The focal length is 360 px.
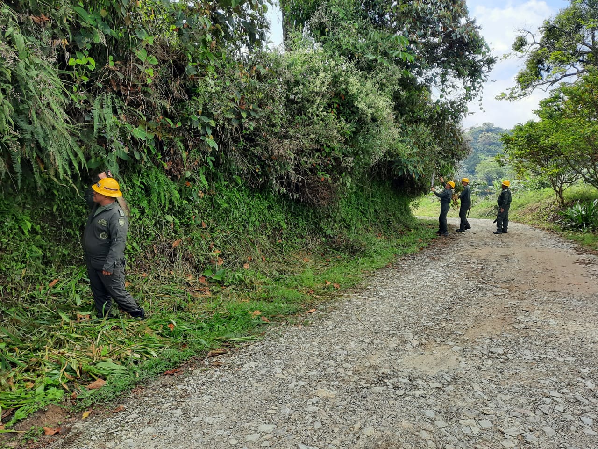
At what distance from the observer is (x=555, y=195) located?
65.8 ft

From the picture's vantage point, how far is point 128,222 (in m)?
4.75

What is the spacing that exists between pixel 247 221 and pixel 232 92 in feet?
8.22

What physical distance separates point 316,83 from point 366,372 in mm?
6127

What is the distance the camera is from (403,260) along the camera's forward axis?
9180 millimetres

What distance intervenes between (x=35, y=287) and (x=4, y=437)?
6.91ft

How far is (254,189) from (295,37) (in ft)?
12.7

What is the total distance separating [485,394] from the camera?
3.31 meters

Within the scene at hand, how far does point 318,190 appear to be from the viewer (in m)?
8.66

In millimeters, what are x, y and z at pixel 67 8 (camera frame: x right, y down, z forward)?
(-2589, -2422, 4016)

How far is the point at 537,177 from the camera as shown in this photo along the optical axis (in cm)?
1736

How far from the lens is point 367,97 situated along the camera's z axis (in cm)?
874

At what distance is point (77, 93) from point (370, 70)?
7.79 meters

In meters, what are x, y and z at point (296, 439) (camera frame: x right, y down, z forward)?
(-0.02, 1.67, 2.77)

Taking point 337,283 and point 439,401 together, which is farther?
point 337,283

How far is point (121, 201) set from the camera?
4773 millimetres

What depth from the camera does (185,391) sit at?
3.46 m

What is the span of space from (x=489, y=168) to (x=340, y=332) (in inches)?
2199

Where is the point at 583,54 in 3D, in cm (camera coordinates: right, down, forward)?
(1377, -824, 1733)

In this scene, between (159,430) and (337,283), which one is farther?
(337,283)

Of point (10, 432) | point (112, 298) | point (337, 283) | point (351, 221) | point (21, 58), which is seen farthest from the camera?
point (351, 221)

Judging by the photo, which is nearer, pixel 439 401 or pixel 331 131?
pixel 439 401

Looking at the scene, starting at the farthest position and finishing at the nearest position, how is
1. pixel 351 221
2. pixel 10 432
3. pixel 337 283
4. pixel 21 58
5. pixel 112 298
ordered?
1. pixel 351 221
2. pixel 337 283
3. pixel 112 298
4. pixel 21 58
5. pixel 10 432
